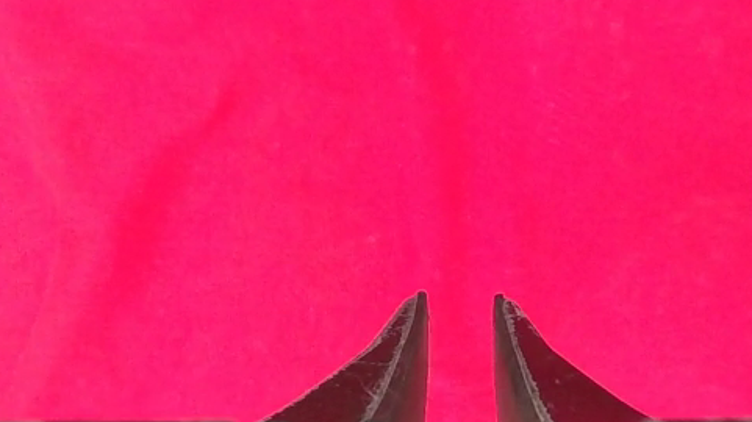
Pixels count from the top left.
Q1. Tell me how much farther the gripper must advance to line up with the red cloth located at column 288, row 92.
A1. 9.6 cm

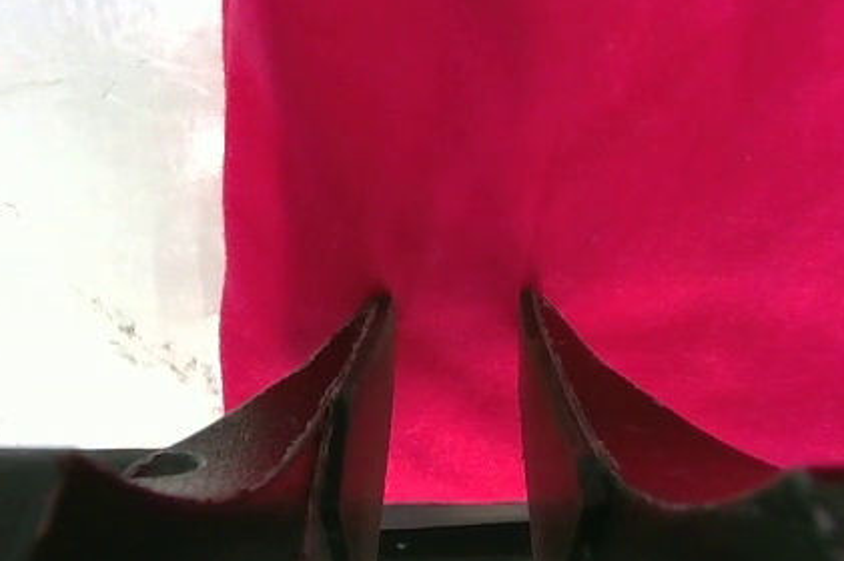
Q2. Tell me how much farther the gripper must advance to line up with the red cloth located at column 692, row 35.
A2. 2.5 cm

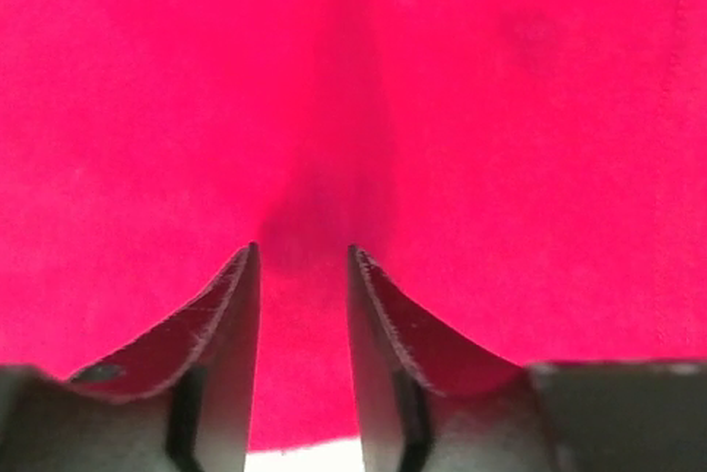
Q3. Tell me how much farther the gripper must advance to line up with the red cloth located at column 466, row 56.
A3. 3.6 cm

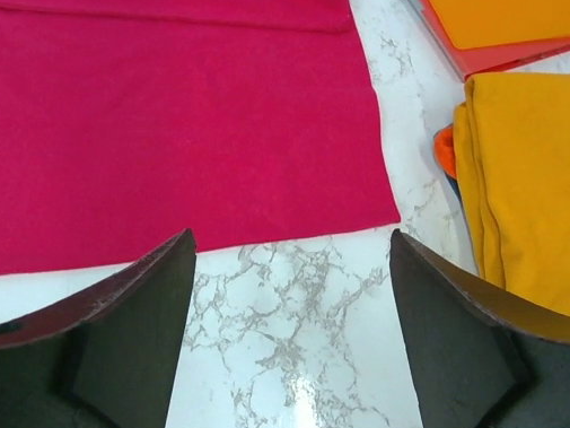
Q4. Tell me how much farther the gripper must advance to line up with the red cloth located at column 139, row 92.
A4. 23.1 cm

